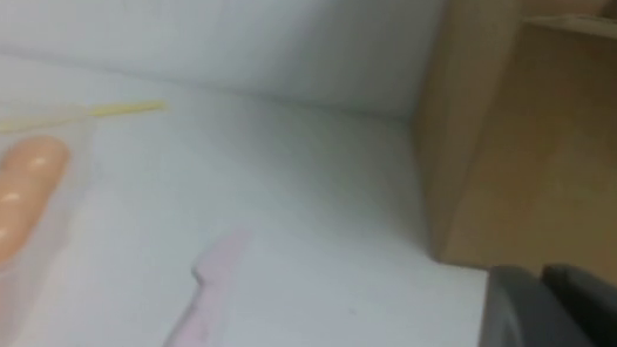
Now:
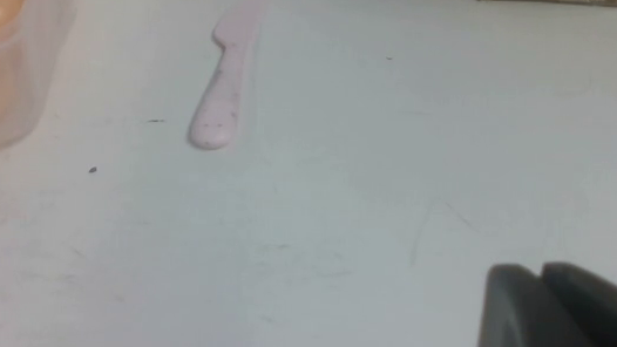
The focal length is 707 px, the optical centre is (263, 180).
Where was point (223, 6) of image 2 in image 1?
[207, 240]
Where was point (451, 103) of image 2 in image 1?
out of view
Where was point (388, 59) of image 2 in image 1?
[352, 314]
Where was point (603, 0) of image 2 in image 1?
hidden
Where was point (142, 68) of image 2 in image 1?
[121, 294]
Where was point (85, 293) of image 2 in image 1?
out of view
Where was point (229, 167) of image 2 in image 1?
out of view
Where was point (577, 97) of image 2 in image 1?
out of view
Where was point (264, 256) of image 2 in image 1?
out of view
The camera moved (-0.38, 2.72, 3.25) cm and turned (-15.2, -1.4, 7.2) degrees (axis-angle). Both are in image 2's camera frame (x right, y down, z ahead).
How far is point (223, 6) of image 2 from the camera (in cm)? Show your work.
In image 1: (207, 240)
Lens distortion: small
Corrected for the turn = (207, 240) rotated by (15.2, 1.4, -7.2) degrees = (220, 57)
Parallax in y = 57 - 6 = 51 px
Pixels from centre = 57 - 180 = -123 px
Depth = (focal length * move down - pixels from centre * move ahead) / parallax = (707 * 2.72 - (-123) * 3.25) / 51 = (1923.04 - (-399.75)) / 51 = 2322.79 / 51 = 45.5 cm
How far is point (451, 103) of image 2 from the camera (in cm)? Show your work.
In image 1: out of view, so can't triangulate
Depth by eye: about 37.1 cm
